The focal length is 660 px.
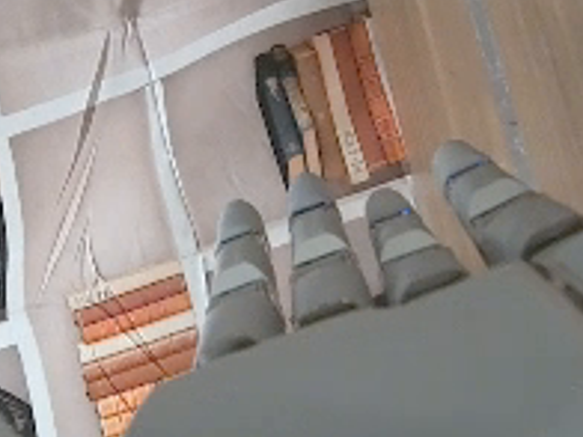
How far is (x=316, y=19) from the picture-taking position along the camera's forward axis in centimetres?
57.1

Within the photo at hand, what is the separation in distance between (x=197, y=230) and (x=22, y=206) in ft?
0.542

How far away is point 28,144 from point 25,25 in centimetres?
10.2

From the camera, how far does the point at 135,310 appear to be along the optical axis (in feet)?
1.846

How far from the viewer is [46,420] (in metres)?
0.561

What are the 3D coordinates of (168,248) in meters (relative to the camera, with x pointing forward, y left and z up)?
(0.564, 0.109, -0.022)

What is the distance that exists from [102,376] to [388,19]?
1.170 ft

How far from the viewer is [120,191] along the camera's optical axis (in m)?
0.571

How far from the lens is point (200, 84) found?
0.572 meters

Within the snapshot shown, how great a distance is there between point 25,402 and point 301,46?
36.9 centimetres

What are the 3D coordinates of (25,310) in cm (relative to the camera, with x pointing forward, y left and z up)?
(56.0, 23.2, -7.2)

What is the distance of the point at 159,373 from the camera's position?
1.849 ft

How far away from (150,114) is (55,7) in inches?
5.25

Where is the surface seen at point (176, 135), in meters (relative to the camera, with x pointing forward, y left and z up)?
(0.571, 0.103, 0.069)

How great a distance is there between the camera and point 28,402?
56.3cm

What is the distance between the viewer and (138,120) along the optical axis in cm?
57.9

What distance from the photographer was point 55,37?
1.918 ft
